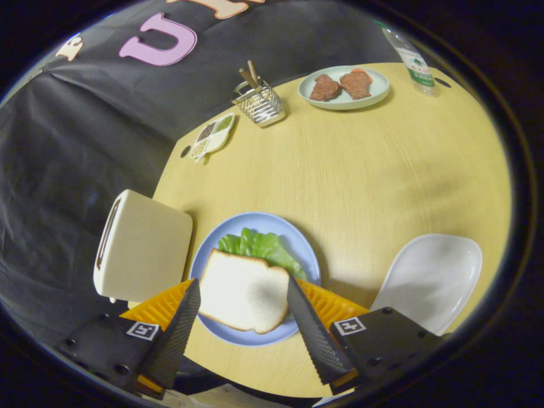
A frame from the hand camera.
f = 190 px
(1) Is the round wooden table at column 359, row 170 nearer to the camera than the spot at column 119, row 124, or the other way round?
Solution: the round wooden table at column 359, row 170
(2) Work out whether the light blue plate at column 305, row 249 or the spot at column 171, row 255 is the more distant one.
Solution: the spot at column 171, row 255
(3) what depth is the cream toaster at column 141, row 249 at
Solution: 24.0 centimeters
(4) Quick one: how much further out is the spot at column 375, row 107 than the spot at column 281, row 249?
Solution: 3.7 centimeters
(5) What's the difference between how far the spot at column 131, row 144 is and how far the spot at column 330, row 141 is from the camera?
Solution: 38.3 centimeters
